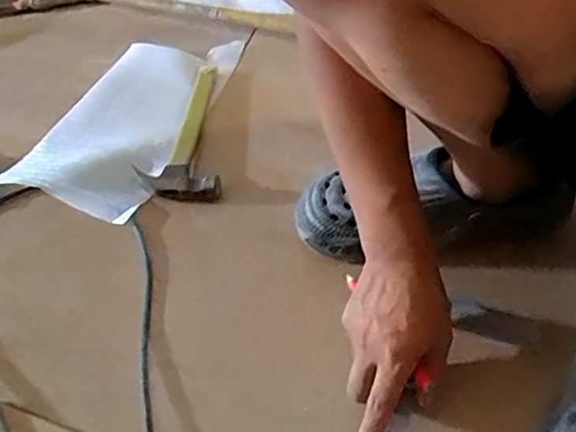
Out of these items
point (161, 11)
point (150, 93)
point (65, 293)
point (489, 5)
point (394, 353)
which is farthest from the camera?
point (161, 11)

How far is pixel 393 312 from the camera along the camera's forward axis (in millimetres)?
439

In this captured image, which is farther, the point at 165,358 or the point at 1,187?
the point at 1,187

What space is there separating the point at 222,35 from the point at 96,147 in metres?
0.324

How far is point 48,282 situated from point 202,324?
0.626 ft

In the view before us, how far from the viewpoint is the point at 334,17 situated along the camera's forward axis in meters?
0.265

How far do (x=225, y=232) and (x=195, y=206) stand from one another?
5.4 cm

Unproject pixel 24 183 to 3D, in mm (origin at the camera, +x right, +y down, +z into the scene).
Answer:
(-347, -43, 704)

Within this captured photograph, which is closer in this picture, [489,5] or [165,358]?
[489,5]

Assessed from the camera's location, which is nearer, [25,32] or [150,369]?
[150,369]

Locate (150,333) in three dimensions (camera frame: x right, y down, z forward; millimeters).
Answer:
(-143, 122, 560)

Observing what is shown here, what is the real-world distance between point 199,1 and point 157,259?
601mm

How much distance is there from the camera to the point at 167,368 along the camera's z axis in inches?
21.06

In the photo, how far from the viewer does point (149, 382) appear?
20.61 inches

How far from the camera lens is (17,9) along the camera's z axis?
40.10 inches

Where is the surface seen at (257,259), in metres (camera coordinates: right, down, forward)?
(-0.036, 0.052, 0.634)

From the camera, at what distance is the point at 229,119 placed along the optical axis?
0.778 metres

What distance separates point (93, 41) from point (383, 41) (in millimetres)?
830

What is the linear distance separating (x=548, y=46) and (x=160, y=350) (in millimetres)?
444

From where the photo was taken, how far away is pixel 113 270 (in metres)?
0.633

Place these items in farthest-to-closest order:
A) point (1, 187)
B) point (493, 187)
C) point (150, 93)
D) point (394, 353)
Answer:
point (150, 93)
point (1, 187)
point (493, 187)
point (394, 353)

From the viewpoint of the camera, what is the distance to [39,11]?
40.62 inches

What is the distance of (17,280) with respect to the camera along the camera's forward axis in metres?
0.617
